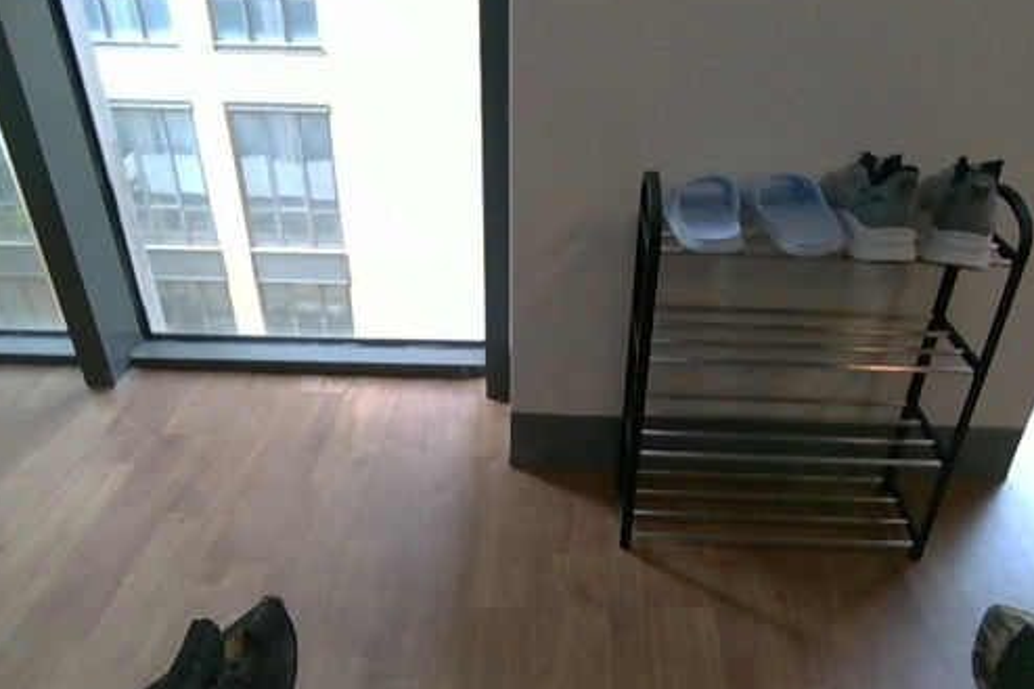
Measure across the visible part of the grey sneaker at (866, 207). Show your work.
Actual size ≈ 9.6 cm
Edges: (832, 207), (911, 207)
Size in pixels = 911 - 832 = 79 px
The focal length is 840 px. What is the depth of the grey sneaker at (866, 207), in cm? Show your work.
Distance from the camera = focal length * actual size / size in pixels = 840 * 9.6 / 79 = 102.1 cm
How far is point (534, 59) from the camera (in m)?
1.085
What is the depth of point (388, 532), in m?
1.280
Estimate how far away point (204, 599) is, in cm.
115.2
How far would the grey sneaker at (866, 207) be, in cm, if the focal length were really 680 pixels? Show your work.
Distance from the camera = focal length * actual size / size in pixels = 680 * 9.6 / 79 = 82.6 cm
